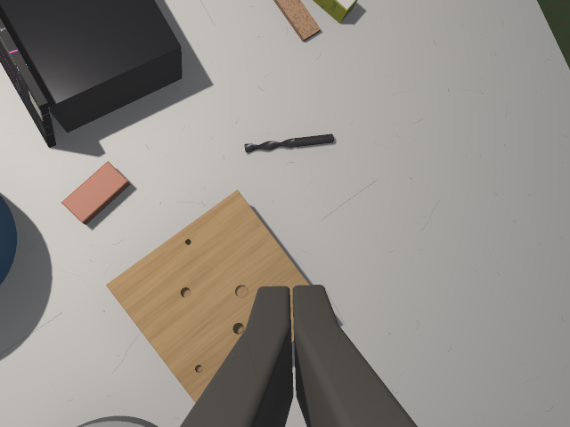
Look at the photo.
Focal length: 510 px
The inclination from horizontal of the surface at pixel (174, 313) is 0 deg.
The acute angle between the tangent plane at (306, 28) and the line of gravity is 90 deg.
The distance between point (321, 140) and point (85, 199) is 200 millimeters.
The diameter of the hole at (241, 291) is 10 millimeters.
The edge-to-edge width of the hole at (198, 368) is 6 millimeters.
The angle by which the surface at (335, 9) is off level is 90 deg.
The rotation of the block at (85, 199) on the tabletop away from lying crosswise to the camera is 46 deg.
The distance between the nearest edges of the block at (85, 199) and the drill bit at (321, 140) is 98 millimeters.
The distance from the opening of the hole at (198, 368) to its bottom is 5 millimeters.
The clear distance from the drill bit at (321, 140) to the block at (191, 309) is 39 millimeters.
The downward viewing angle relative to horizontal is 77 deg.
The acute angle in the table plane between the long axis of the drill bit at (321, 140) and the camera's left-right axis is 10 deg.
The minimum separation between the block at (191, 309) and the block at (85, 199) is 51 millimeters.
